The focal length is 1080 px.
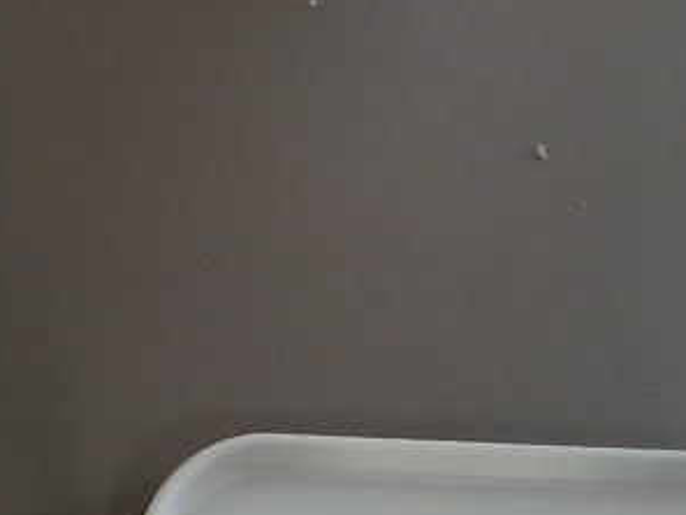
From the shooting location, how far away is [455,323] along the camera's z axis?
0.315 m

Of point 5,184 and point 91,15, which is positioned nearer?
point 5,184

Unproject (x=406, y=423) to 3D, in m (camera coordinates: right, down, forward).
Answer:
(0.018, 0.046, 0.303)

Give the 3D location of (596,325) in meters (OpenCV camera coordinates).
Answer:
(0.073, 0.020, 0.327)

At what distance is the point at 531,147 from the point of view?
339 mm

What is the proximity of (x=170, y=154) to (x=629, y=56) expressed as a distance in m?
0.150

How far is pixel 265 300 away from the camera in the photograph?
302mm

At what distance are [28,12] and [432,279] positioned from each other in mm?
139

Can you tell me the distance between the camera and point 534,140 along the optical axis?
34.0 centimetres

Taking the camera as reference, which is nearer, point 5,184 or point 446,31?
point 5,184

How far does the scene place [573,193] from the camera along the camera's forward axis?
338mm

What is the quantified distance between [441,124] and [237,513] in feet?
0.433

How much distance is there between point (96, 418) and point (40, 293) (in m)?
0.038

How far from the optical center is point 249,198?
31.0cm

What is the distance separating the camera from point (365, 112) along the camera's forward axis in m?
0.328

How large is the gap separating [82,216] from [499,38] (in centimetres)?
14.1

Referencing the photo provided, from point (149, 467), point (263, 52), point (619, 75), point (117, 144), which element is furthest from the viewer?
point (619, 75)

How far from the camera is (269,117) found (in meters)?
0.319

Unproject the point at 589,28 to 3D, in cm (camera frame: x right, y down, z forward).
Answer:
(7.6, -7.0, 35.7)

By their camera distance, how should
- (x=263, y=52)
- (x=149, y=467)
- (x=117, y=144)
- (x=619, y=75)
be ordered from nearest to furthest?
1. (x=149, y=467)
2. (x=117, y=144)
3. (x=263, y=52)
4. (x=619, y=75)

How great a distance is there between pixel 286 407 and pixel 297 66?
10.2 centimetres

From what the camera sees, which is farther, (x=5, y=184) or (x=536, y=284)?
(x=536, y=284)

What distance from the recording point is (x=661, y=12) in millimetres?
366
